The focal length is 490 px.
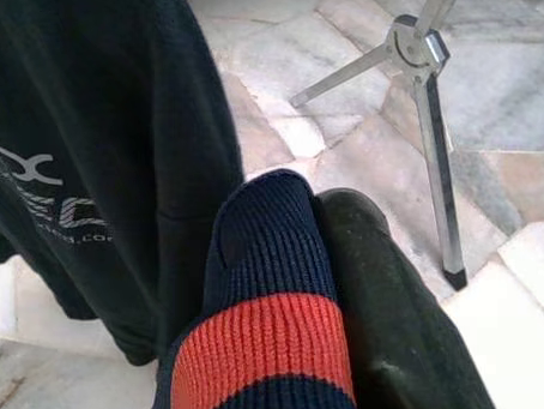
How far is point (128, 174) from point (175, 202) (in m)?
0.023

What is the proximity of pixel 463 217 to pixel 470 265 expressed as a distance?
86 millimetres

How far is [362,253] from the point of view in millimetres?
72

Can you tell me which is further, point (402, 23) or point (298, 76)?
point (298, 76)

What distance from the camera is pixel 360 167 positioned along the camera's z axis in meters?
0.891

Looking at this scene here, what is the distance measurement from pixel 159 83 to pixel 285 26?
102.1cm

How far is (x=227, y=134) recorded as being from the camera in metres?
0.128

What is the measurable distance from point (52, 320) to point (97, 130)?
68.4 centimetres

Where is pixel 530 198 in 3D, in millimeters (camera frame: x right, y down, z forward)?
(445, -12, 886)

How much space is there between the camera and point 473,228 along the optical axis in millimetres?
849

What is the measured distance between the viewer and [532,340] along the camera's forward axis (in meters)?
0.767

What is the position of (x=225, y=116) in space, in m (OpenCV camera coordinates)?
(-0.012, -0.023, 0.125)

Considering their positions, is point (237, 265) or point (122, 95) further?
point (122, 95)

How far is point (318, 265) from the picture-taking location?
6.6 cm

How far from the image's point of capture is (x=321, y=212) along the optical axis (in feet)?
0.269

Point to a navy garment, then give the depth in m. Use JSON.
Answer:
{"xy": [258, 350], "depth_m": 0.058}

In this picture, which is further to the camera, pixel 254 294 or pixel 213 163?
pixel 213 163

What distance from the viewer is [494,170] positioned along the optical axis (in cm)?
90.8

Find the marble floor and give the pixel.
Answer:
[348,52]
